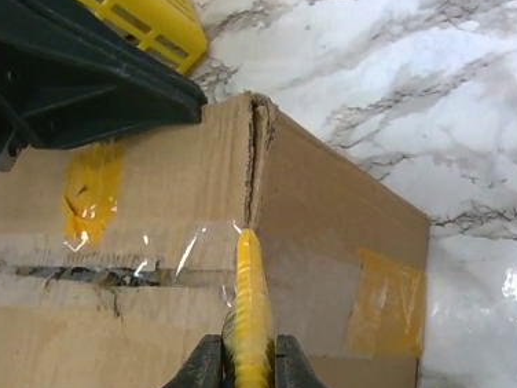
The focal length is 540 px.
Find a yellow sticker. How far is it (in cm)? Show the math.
Pixel: (388, 313)
Edge pixels: (381, 354), (398, 261)
Apparent size = sqrt((398 - 381)^2 + (354 - 261)^2) = 95 px
Actual size ≈ 5.3 cm
Depth = focal length * actual size / apparent size = 540 * 5.3 / 95 = 30.1 cm
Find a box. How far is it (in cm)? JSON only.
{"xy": [70, 344], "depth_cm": 27.3}
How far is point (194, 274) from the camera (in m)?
0.223
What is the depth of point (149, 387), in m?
0.231
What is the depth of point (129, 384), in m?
0.240
